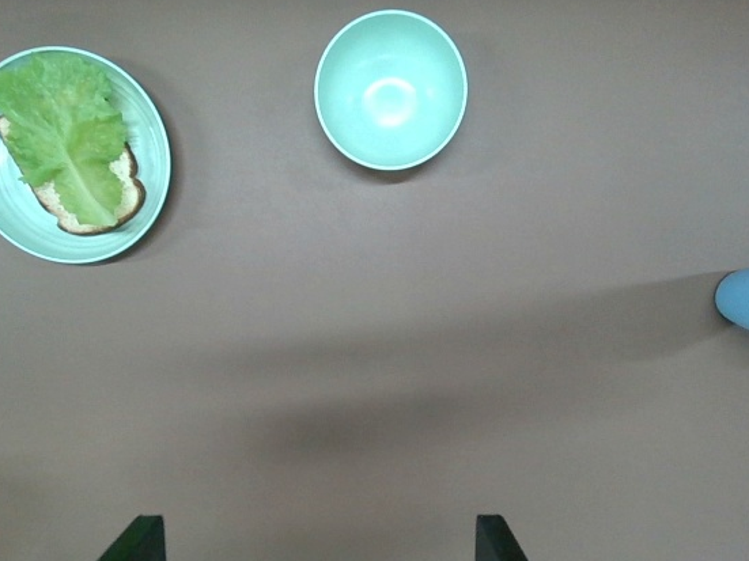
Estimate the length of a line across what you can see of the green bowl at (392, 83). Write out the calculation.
True size ≈ 13.5 cm
Opposite edges: (314, 89), (466, 89)
Size in pixels = 466 - 314 = 152 px
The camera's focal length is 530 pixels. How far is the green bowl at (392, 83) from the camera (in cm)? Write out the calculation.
Distance = focal length · true size / size in pixels = 530 · 13.5 / 152 = 47.1 cm
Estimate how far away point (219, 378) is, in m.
0.56
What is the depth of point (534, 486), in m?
0.58
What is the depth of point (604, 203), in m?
0.53
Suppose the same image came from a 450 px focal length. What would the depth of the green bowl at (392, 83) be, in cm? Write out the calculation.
Distance = focal length · true size / size in pixels = 450 · 13.5 / 152 = 40.0 cm
